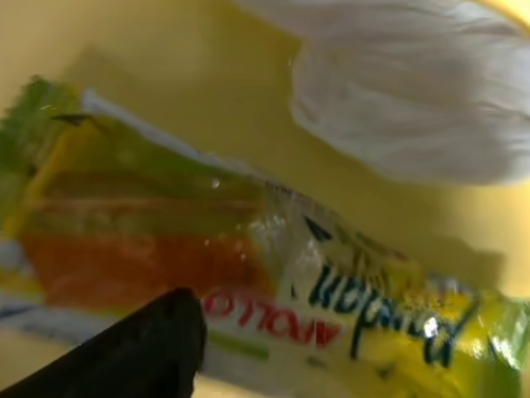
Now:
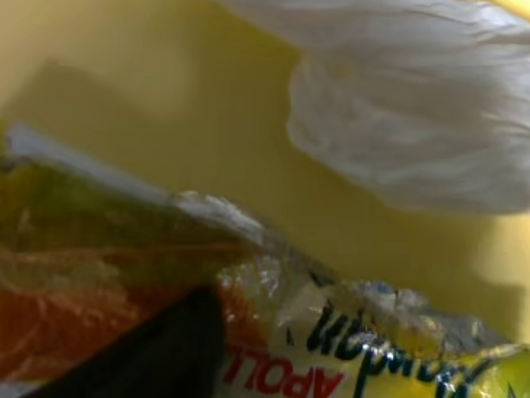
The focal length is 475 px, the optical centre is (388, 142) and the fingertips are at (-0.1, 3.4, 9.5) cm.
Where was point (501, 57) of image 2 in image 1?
[474, 45]
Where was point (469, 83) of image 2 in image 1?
[447, 68]
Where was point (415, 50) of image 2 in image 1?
[400, 39]
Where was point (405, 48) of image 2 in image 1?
[391, 38]
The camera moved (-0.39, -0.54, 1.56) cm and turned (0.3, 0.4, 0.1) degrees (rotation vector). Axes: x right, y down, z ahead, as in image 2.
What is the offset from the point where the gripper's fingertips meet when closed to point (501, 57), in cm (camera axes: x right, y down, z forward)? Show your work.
In image 1: (474, 45)
Lens distortion: small
With the camera's turn undone = (474, 45) rotated by (-0.3, -0.4, -0.1) degrees = (470, 48)
Shift in x = 470 - 501 = -31 px
Pixels from centre = 470 - 388 = 82 px
Depth = (focal length * move right - pixels from centre * move ahead) / shift = (475 * (-0.39) - 82 * 1.56) / (-31) = (-185.25 - 127.92) / (-31) = -313.17 / (-31) = 10.1 cm
Right of the camera = (x - centre x) * depth / focal length = (501 - 388) * 10.1 / 475 = 2.4 cm
Down from the camera = (y - centre y) * depth / focal length = (57 - 142) * 10.1 / 475 = -1.8 cm
Offset = (right, down, depth) - fingertips = (2.4, -1.8, 10.1) - (-0.1, 3.4, 9.5) = (2.5, -5.2, 0.6) cm
Would the fingertips close on that exact spot? no
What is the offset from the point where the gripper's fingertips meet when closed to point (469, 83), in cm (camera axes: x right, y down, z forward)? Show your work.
In image 1: (447, 68)
Lens distortion: small
With the camera's turn undone = (447, 68) rotated by (-0.3, -0.4, -0.1) degrees = (443, 71)
Shift in x = 443 - 469 = -26 px
Pixels from centre = 443 - 388 = 55 px
Depth = (focal length * move right - pixels from centre * move ahead) / shift = (475 * (-0.39) - 55 * 1.56) / (-26) = (-185.25 - 85.8) / (-26) = -271.05 / (-26) = 10.4 cm
Right of the camera = (x - centre x) * depth / focal length = (469 - 388) * 10.4 / 475 = 1.8 cm
Down from the camera = (y - centre y) * depth / focal length = (83 - 142) * 10.4 / 475 = -1.3 cm
Offset = (right, down, depth) - fingertips = (1.8, -1.3, 10.4) - (-0.1, 3.4, 9.5) = (1.9, -4.7, 0.9) cm
Would the fingertips close on that exact spot? no
